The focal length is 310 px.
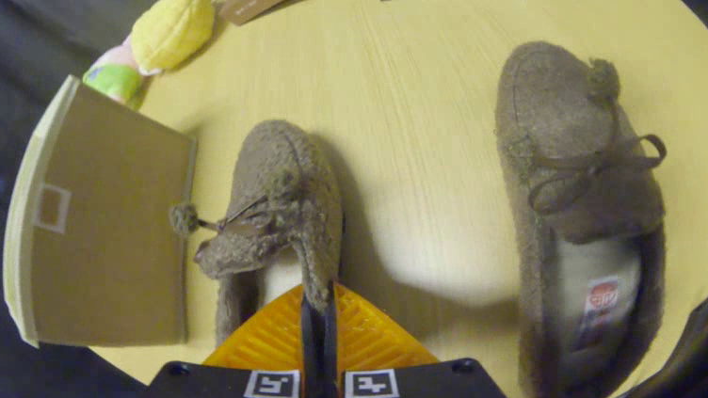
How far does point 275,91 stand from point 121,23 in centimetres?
84.3

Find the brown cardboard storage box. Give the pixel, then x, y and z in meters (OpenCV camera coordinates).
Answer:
(109, 224), at (-0.205, 0.031, 0.203)

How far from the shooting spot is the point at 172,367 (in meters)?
0.066

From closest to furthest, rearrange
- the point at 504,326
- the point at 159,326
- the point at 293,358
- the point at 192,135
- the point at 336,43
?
1. the point at 293,358
2. the point at 504,326
3. the point at 159,326
4. the point at 336,43
5. the point at 192,135

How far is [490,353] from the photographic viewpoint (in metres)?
0.162

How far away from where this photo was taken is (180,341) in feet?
0.794

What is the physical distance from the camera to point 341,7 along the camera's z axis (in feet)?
0.931

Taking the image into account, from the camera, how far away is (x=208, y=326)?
0.808 feet

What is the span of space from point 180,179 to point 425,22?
30.9 centimetres

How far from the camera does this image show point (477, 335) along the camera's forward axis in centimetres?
17.0

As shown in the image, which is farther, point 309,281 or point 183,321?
point 183,321

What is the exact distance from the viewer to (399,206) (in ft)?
0.706

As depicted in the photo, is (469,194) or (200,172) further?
(200,172)

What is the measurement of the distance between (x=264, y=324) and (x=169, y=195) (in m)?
0.234

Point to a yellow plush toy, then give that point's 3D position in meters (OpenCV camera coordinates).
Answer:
(173,26), at (-0.260, -0.286, 0.327)

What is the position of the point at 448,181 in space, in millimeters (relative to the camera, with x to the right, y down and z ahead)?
(65, -13, 206)

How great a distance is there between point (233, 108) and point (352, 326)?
30.4 cm

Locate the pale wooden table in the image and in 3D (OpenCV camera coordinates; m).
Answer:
(410, 101), at (0.046, -0.087, 0.230)

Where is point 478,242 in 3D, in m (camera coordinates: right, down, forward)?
(0.081, 0.033, 0.187)

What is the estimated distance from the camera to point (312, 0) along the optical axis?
308mm
